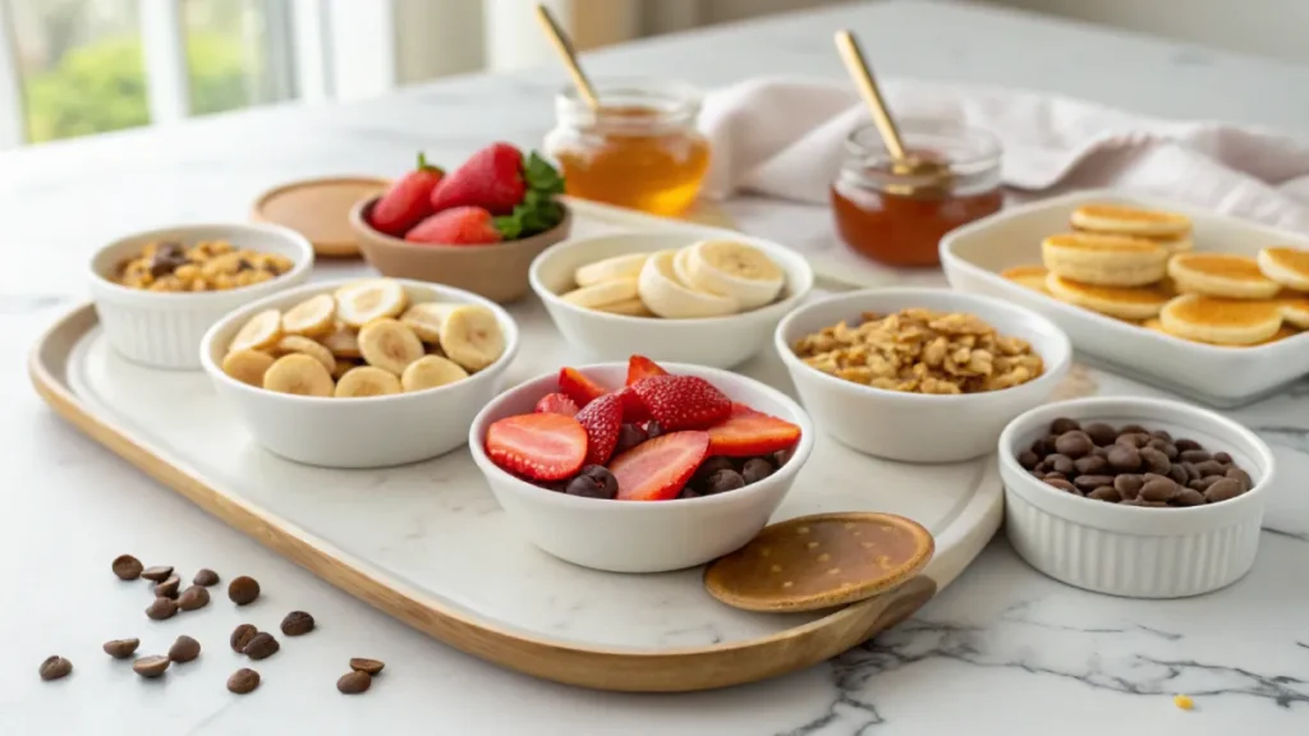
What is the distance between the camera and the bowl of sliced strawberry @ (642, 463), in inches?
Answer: around 32.3 in
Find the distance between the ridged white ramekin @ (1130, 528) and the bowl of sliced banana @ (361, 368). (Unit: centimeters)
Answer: around 30.1 cm
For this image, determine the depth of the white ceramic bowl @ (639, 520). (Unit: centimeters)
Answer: around 79.2 cm
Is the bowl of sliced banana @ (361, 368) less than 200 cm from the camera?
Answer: yes
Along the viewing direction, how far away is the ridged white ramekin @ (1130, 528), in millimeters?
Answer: around 808 mm
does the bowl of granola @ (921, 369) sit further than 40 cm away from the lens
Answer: yes
